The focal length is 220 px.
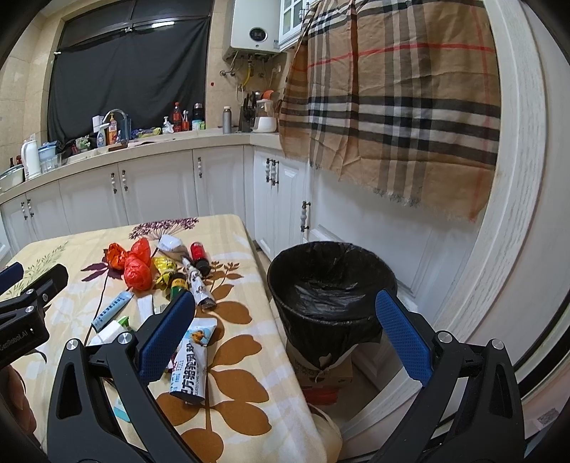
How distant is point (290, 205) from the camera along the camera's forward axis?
3.013 ft

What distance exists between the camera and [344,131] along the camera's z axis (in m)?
0.465

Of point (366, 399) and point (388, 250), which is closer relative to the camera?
point (388, 250)

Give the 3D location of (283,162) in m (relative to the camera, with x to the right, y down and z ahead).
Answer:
(-0.014, -0.288, 0.915)

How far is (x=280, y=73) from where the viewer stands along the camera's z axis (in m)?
1.385

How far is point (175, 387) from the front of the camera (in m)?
0.129

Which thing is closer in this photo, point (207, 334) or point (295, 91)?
point (207, 334)

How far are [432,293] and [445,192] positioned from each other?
22.6 centimetres

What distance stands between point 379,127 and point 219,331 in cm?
44.7

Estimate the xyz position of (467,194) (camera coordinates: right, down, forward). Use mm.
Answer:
(291, -56, 261)

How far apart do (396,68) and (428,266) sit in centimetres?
40.7

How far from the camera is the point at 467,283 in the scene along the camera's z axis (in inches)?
9.59

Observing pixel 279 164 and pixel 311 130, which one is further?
pixel 279 164

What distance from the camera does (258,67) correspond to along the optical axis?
141.6cm

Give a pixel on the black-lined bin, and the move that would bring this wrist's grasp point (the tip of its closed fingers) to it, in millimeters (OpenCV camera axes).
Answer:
(331,281), offset (121, 104, 442)

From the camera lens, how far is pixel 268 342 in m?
0.212

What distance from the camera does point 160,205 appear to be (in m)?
1.102

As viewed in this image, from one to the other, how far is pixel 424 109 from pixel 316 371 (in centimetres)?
62.1
